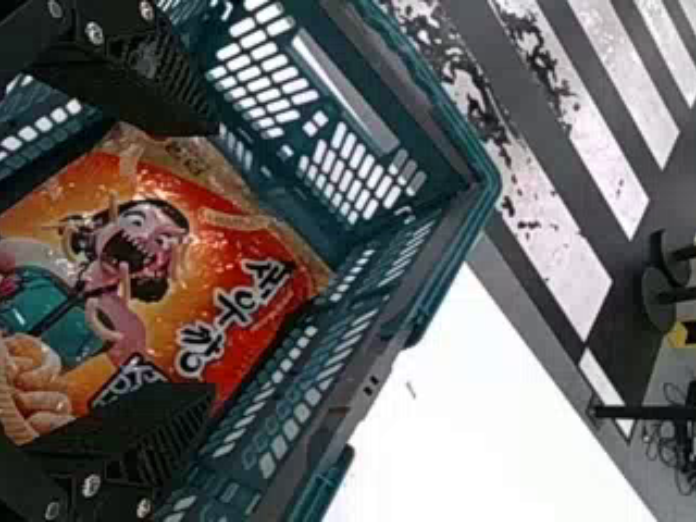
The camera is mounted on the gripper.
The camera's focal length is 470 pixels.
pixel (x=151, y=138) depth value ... 29.5 cm.
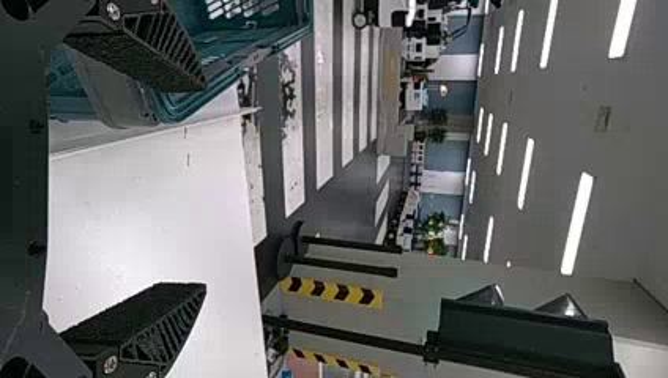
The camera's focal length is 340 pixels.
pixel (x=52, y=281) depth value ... 30.8 cm.
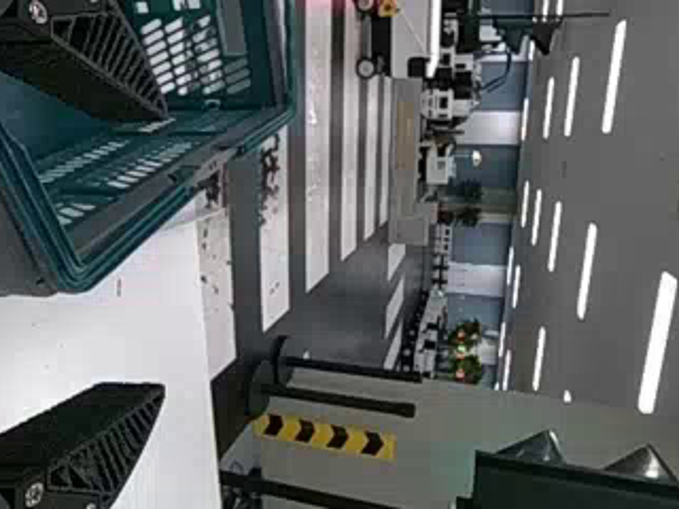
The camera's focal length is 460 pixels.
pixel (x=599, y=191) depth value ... 576.2 cm.
